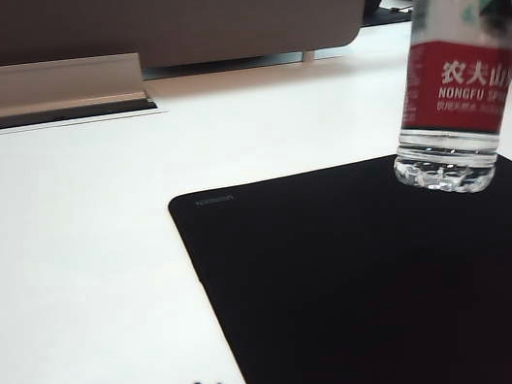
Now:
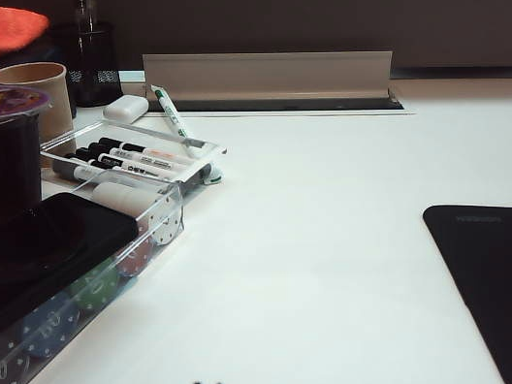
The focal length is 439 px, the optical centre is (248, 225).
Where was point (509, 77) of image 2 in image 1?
[251, 67]
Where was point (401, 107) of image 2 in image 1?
[155, 106]
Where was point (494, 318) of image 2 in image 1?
[221, 288]
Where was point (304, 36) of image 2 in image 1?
[41, 44]
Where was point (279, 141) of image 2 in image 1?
[25, 157]
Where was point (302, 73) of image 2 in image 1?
[47, 82]
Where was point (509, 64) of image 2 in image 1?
[247, 56]
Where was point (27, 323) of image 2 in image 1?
out of view
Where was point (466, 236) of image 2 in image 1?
[204, 218]
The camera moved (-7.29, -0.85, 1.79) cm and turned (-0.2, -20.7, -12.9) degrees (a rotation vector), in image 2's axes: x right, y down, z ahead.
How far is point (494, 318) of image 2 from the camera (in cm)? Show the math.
In image 1: (221, 288)
Lens distortion: small
Corrected for the turn = (221, 288) rotated by (0.2, 20.7, 12.9) degrees = (368, 299)
Parallax in x = 368 - 494 = -126 px
Pixels from centre = 368 - 248 = 120 px
Depth = (focal length * move right - pixels from centre * move ahead) / parallax = (439 * (-7.29) - 120 * 1.79) / (-126) = (-3200.31 - 214.8) / (-126) = -3415.11 / (-126) = 27.1 cm
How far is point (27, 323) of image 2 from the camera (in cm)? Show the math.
In image 1: out of view, so can't triangulate
Depth by eye ≈ 23.4 cm
